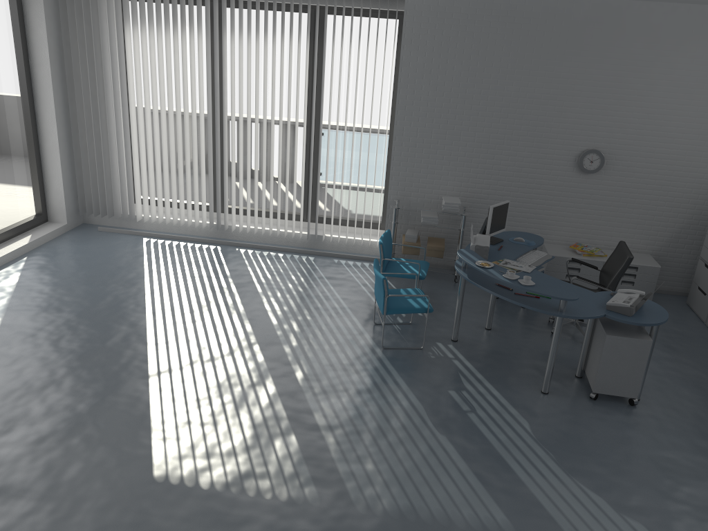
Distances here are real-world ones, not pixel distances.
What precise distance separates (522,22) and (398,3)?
4.54 ft

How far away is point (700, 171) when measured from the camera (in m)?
6.89

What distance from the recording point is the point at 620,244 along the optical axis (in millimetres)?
6033

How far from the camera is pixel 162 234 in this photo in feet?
26.5

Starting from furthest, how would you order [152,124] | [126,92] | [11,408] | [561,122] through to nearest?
[152,124] → [126,92] → [561,122] → [11,408]

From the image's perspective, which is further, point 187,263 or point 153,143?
point 153,143

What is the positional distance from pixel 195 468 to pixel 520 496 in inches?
83.3

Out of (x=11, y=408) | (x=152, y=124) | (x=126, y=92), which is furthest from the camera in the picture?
(x=152, y=124)

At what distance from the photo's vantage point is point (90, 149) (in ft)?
26.0

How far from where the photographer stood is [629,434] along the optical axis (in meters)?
4.66

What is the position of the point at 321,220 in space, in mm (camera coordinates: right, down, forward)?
(-433, -610, 8263)

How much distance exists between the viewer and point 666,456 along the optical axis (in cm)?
444

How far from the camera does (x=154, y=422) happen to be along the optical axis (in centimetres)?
442

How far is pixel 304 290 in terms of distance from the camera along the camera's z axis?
6.78 metres

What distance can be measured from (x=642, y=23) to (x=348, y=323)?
174 inches

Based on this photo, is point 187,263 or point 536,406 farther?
point 187,263

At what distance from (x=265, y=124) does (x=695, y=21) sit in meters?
4.84

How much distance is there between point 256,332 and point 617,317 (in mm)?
3151

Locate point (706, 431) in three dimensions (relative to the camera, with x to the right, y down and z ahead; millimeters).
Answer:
(2745, 1293, 4768)

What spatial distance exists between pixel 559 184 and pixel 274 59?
3653 mm

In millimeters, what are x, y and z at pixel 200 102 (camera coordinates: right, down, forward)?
(-1874, -1984, 7470)

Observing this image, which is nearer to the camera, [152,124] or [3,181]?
[3,181]

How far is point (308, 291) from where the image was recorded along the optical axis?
6.78m
